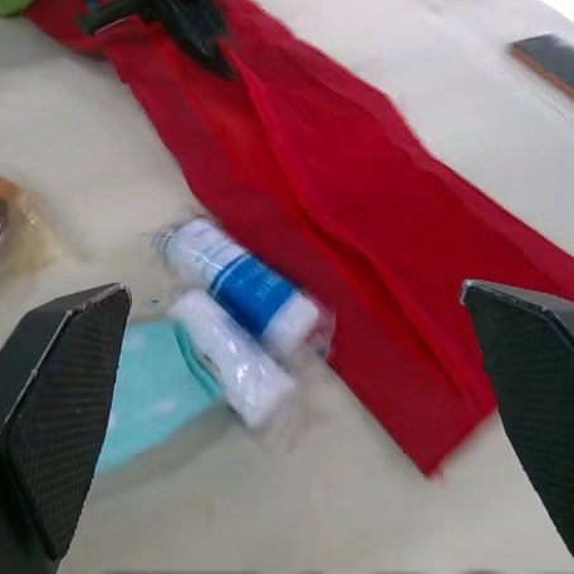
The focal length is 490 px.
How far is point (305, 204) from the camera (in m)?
0.294
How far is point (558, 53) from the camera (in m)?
0.480
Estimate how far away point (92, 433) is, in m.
0.081
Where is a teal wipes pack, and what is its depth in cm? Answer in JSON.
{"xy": [165, 388], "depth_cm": 20.1}
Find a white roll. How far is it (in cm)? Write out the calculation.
Position in the image: (258, 386)
Edges: (173, 305), (277, 410)
Size in the image = sqrt((277 - 173)**2 + (410 - 305)**2) = 148 px
Real size ~ 6.8 cm
Distance = focal length * real size / size in the image = 490 * 6.8 / 148 = 22.5 cm
